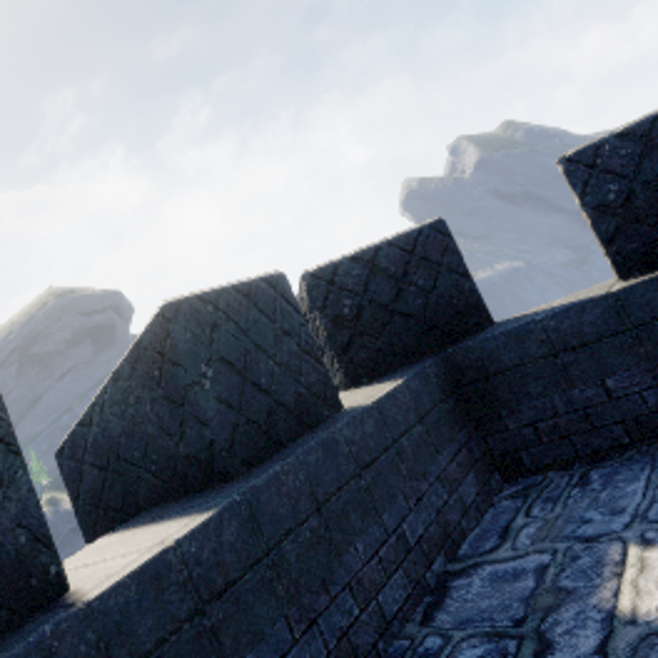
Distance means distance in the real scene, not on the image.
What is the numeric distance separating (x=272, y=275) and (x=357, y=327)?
145 centimetres

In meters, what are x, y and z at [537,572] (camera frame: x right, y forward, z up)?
(1.01, 4.55, -1.20)

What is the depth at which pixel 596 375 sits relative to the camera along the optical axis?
19.5 ft

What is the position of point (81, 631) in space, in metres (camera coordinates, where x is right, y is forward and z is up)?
(-0.85, 2.74, -1.00)

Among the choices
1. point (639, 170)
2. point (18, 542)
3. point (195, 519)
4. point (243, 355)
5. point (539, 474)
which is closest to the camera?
point (18, 542)

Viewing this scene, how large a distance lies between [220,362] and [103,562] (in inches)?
51.6

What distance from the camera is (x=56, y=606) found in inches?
115

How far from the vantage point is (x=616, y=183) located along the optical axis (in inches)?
231

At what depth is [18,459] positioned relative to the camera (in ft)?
10.0

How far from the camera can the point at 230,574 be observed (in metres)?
3.47

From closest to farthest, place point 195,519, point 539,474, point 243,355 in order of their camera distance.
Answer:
point 195,519 < point 243,355 < point 539,474

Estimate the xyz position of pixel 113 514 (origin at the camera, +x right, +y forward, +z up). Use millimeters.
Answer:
(-1250, 4592, -1036)

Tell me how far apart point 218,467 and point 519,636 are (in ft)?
5.06

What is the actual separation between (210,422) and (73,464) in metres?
1.04

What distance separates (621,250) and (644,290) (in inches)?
15.6

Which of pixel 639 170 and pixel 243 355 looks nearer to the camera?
pixel 243 355

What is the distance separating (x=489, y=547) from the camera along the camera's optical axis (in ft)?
17.0

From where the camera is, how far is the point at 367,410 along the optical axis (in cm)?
501

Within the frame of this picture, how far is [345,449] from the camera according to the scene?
15.1 feet

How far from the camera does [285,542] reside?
12.7 feet

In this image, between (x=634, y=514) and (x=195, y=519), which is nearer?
(x=195, y=519)

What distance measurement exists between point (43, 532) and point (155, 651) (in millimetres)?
593
